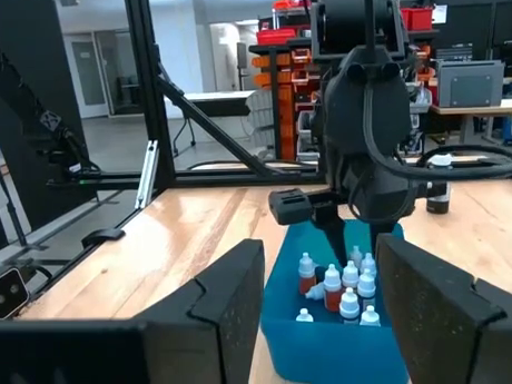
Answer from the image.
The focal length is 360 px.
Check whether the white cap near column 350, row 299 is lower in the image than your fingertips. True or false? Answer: true
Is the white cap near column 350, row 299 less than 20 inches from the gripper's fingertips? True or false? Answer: true
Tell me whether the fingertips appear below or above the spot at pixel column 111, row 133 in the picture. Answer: below
